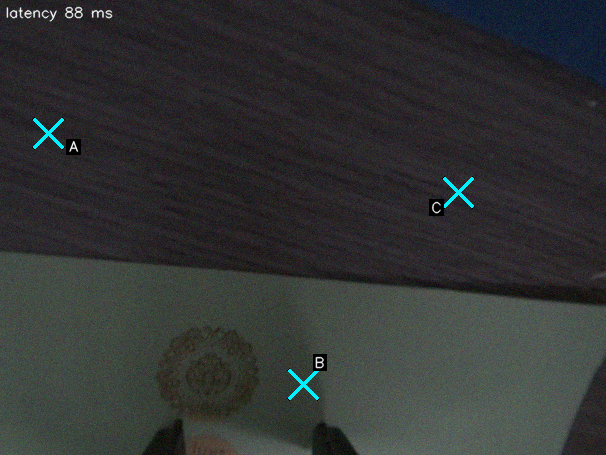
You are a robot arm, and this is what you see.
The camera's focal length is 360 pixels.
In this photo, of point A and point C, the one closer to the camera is point A.
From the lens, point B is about 4 inches away.
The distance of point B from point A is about 3 inches.
